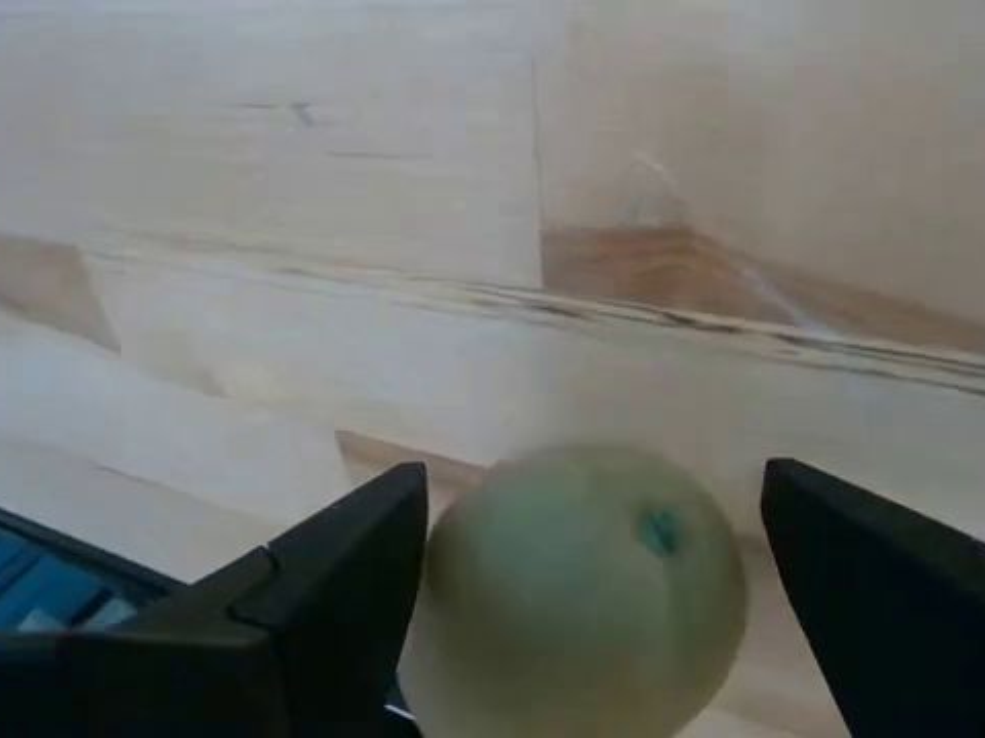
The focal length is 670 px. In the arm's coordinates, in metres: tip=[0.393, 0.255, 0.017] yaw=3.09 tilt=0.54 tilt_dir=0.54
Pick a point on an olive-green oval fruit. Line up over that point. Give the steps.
Olive-green oval fruit: at (583, 597)
Where the gripper would land: (609, 483)
Gap right in the image ≈ 0.004 m
Gap up in the image ≈ -0.006 m
Image right, in the arm's axes = (cos(yaw), sin(yaw)) = (cos(3.09), sin(3.09)) = (-0.999, 0.052)
Image up, in the arm's axes = (-sin(yaw), cos(yaw)) = (-0.052, -0.999)
Move = gap right * image right + gap up * image up = 0.004 * (-0.999, 0.052) + (-0.006) * (-0.052, -0.999) = (-0.004, 0.006) m
Target = tip + move = (0.393, 0.255) + (-0.004, 0.006) = (0.389, 0.261) m
Distance to move = sqrt((-0.004)^2 + 0.006^2) = 0.007 m
Lined up before the move (within 0.02 m)? 0.007 < 0.02, so yes
